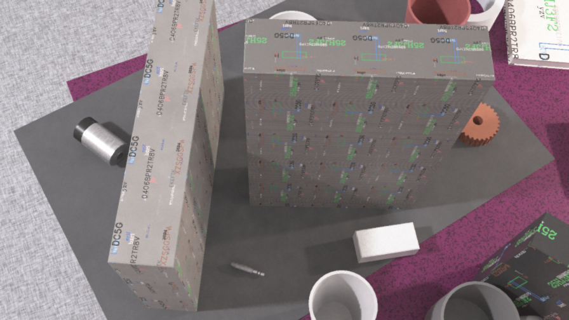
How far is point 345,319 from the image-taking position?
27.89 inches

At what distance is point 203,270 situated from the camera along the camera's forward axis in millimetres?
730

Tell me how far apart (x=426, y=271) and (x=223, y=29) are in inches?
16.62

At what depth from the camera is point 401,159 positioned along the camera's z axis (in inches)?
24.84

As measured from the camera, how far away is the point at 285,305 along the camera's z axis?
2.350 ft

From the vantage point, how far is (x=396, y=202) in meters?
0.75

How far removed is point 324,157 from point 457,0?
312 millimetres

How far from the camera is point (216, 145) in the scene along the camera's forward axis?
0.78 meters

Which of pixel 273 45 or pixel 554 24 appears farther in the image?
pixel 554 24

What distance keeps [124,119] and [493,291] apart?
1.604 ft

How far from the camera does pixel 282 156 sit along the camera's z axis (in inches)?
24.79

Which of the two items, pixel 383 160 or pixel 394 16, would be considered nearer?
pixel 383 160

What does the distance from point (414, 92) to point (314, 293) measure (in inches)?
9.47

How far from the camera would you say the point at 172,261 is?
0.53 meters

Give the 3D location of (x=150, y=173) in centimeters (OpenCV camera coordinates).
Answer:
(-11.9, 1.2, 56.0)

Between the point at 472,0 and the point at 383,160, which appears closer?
the point at 383,160

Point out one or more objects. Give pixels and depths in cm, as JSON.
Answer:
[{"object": "gear", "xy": [481, 127], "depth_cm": 79.6}, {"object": "battery", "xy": [100, 141], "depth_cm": 75.7}, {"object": "box", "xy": [171, 159], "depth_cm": 56.6}]

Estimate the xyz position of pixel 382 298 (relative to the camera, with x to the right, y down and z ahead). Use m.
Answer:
(0.113, 0.160, 0.725)
